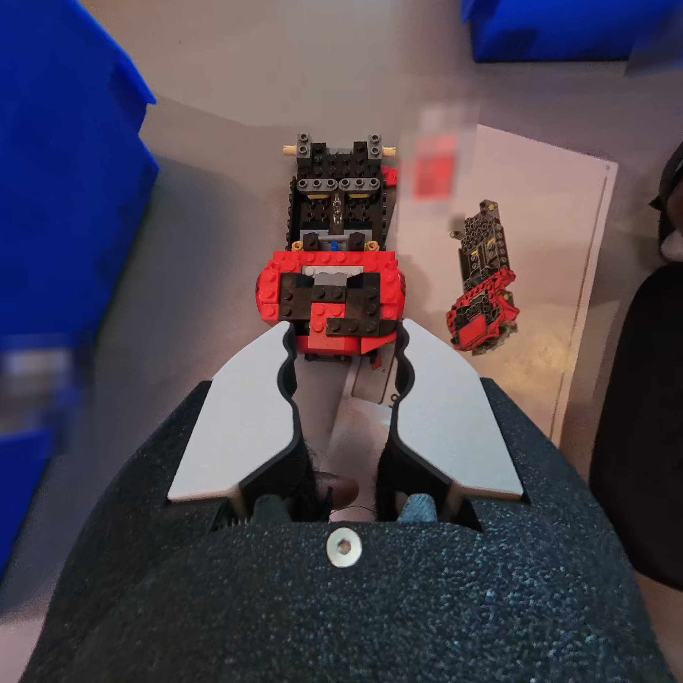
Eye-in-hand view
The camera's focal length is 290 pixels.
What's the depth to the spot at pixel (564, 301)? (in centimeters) Approximately 17.5 centimeters
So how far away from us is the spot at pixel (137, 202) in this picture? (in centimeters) Approximately 16.2 centimeters
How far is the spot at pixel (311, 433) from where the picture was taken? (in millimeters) Approximately 167 millimeters
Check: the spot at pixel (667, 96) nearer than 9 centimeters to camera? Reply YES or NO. NO
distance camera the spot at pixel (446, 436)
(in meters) Approximately 0.073 meters
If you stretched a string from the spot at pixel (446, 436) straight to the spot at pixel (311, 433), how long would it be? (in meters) Approximately 0.107 meters
